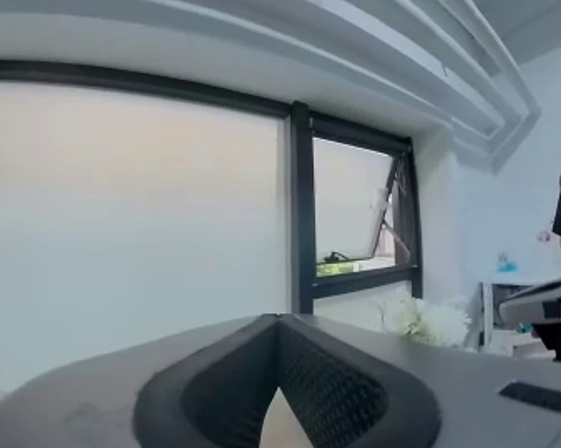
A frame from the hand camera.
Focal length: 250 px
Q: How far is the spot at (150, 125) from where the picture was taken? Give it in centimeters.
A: around 87.3 centimeters
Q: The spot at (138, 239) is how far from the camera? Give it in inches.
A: around 33.4 inches
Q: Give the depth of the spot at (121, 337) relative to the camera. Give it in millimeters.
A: around 799 millimeters
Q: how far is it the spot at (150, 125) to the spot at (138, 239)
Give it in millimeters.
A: around 452 millimeters
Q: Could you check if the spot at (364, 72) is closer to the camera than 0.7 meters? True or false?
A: false
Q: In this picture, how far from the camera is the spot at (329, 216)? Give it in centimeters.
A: around 141.3 centimeters
